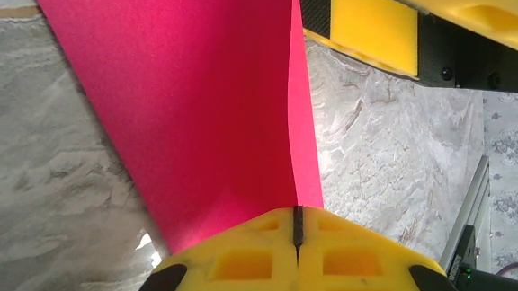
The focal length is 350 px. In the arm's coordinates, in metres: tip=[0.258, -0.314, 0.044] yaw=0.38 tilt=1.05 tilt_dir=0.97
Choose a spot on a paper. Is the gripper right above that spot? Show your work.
Paper: pixel (181, 39)
Going straight down, the gripper lands at: (240, 216)
Error right in the picture ≈ -0.019 m
Error up in the picture ≈ 0.050 m
Picture right, in the arm's axes = (cos(yaw), sin(yaw)) = (cos(0.38), sin(0.38)) = (0.929, 0.371)
Picture up, in the arm's axes = (-sin(yaw), cos(yaw)) = (-0.371, 0.929)
Move = error right × picture right + error up × picture up = -0.019 × (0.929, 0.371) + 0.050 × (-0.371, 0.929) = (-0.036, 0.039) m
New position = tip + move = (0.258, -0.314) + (-0.036, 0.039) = (0.222, -0.275) m
Distance to move = √((-0.036)² + 0.039²) = 0.053 m
Lined up (within 0.02 m)? 0.053 ≥ 0.02, so no
